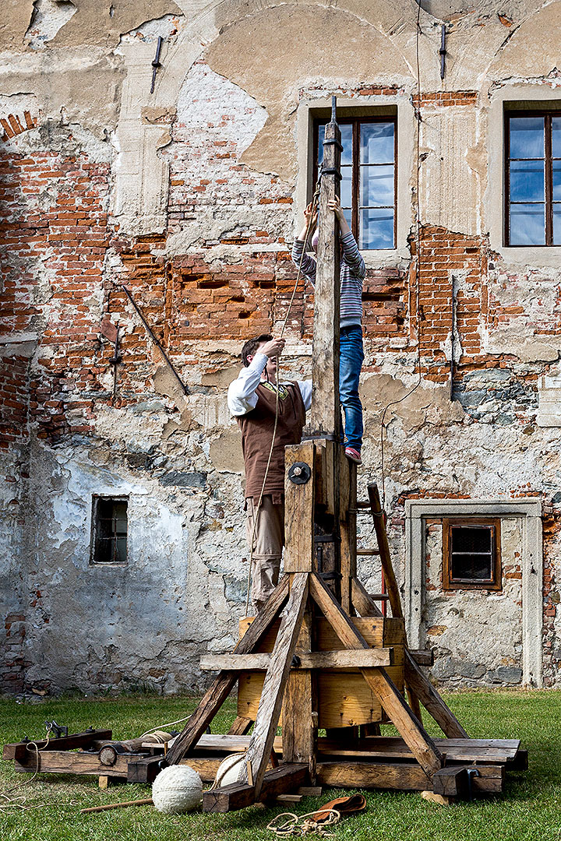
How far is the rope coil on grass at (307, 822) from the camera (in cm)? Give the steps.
Endpoints: (270, 822), (336, 824)
Real span: about 26.1 cm
Apparent span = sqrt((336 - 270)^2 + (824 - 822)^2) = 66 px
Focal length: about 960 px
Depth = focal length * real span / apparent span = 960 * 26.1 / 66 = 379.6 cm
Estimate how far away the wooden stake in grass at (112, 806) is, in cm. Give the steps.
Endpoints: (80, 811), (152, 800)
Real span: about 31.8 cm
Apparent span = sqrt((152 - 80)^2 + (811 - 800)^2) = 73 px
Depth = focal length * real span / apparent span = 960 * 31.8 / 73 = 418.2 cm
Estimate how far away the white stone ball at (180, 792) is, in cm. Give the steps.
Endpoints: (151, 790), (202, 790)
Real span: about 21.4 cm
Apparent span = 202 - 151 = 51 px
Depth = focal length * real span / apparent span = 960 * 21.4 / 51 = 402.8 cm
